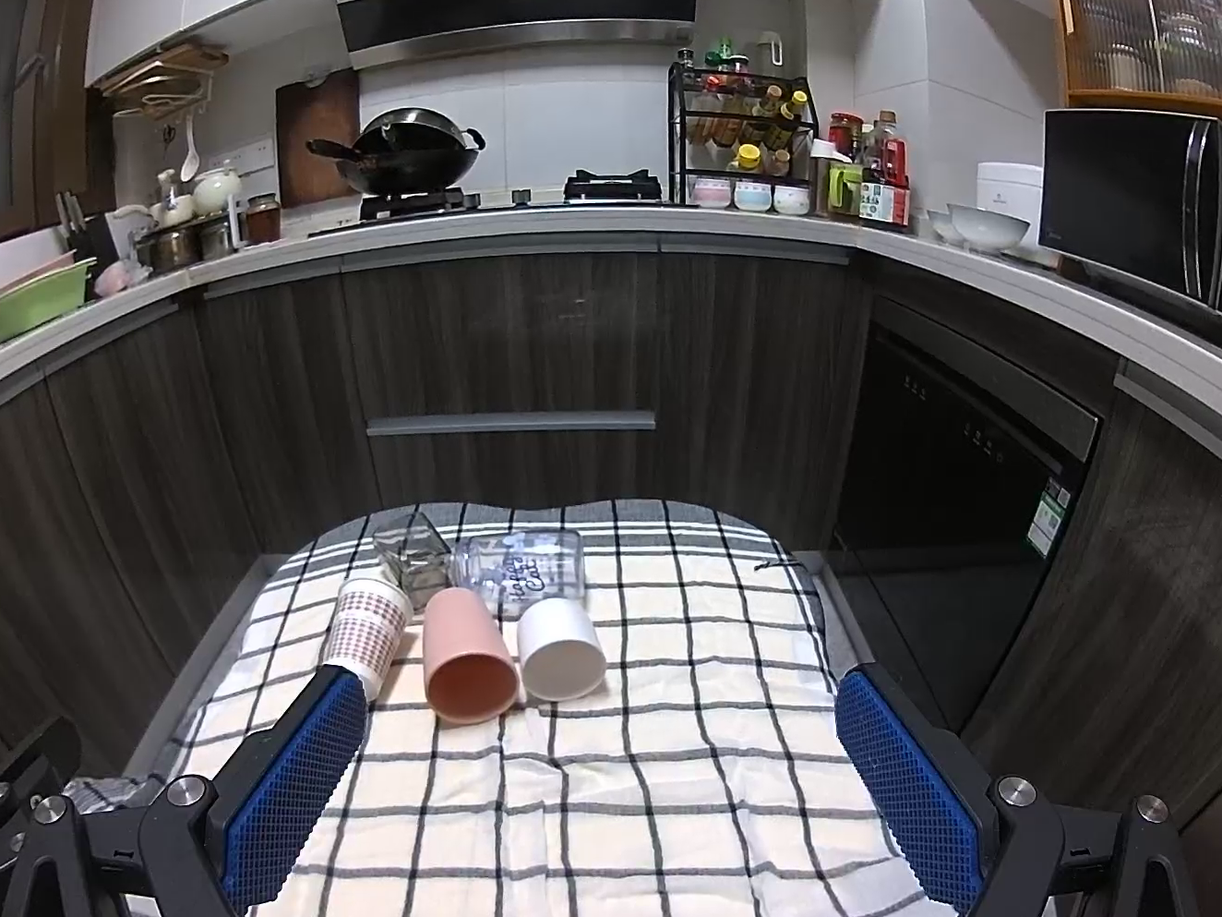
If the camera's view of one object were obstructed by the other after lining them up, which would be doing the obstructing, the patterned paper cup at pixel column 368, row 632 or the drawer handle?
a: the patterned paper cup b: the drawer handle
a

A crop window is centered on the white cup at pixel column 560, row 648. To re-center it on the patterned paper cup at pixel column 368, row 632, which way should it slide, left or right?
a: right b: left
b

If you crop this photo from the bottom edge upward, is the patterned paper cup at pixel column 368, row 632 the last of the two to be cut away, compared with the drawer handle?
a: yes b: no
b

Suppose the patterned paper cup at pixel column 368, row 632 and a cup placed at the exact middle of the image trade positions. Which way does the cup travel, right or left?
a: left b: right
a

